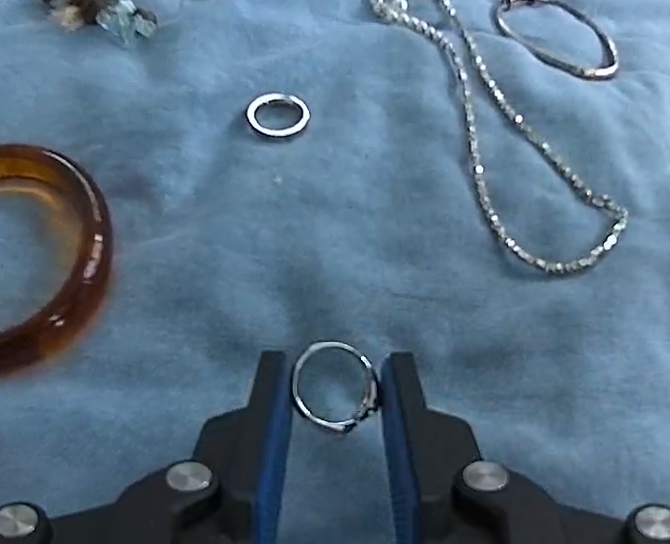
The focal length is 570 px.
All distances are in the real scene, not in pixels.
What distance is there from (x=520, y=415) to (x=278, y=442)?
80 mm

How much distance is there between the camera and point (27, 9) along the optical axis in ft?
0.66

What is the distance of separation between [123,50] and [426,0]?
0.467 feet

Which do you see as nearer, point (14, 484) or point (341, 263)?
point (14, 484)

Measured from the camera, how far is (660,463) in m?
0.14

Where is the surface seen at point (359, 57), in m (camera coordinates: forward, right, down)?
(0.214, 0.010, -0.084)

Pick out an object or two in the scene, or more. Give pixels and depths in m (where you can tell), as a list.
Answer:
- small setting [333, 401]: 0.146 m
- long silver chain [495, 142]
- small flat silver ring [277, 114]

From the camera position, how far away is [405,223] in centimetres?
17.6

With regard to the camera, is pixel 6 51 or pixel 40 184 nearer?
pixel 40 184

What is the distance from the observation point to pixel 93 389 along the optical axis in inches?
5.46

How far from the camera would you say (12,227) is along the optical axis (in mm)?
157

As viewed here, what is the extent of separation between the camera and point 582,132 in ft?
0.69

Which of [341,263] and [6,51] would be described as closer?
[341,263]

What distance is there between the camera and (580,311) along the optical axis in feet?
0.55

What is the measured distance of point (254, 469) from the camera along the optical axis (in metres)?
0.08

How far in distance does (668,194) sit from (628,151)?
0.082ft

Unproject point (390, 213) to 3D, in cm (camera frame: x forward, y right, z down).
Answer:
(17.7, 1.7, -1.8)

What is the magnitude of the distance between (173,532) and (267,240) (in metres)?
0.11
